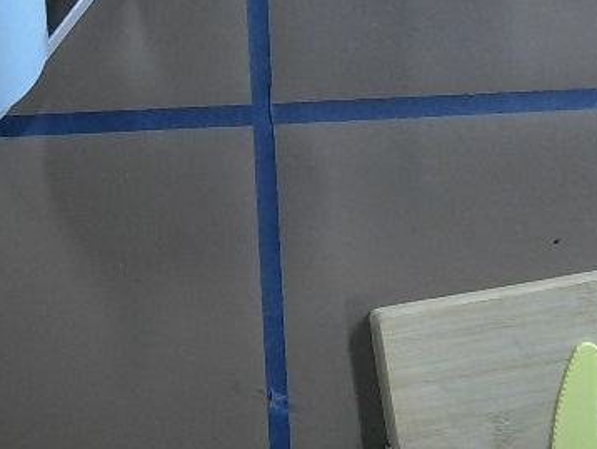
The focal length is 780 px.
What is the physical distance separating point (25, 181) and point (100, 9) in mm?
87

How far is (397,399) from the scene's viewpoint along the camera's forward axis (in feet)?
1.189

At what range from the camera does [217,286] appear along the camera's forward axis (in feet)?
1.188

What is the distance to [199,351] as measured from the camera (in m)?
0.361

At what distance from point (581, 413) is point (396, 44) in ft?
0.629

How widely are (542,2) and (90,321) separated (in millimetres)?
262

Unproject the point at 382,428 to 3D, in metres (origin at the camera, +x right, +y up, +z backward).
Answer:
(0.039, -0.096, -0.372)

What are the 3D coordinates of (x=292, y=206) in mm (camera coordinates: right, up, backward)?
(-3, 9, -367)

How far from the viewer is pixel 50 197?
352 millimetres

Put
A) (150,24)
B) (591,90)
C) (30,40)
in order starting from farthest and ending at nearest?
(591,90)
(150,24)
(30,40)

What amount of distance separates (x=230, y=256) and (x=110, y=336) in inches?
2.64

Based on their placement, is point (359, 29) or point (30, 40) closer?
point (30, 40)

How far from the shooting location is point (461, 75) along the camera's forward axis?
0.376 m

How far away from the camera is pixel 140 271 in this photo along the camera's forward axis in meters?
0.358

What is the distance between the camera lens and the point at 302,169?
36.7cm

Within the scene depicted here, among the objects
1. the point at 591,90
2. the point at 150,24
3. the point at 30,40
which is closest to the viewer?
the point at 30,40

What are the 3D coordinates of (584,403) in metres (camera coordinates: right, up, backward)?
(0.131, -0.082, -0.371)

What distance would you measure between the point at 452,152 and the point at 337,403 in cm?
13.1

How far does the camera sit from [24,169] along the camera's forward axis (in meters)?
0.351

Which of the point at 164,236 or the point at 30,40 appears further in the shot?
the point at 164,236

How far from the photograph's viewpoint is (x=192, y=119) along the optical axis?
36.0 centimetres

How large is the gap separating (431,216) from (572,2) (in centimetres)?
12.4
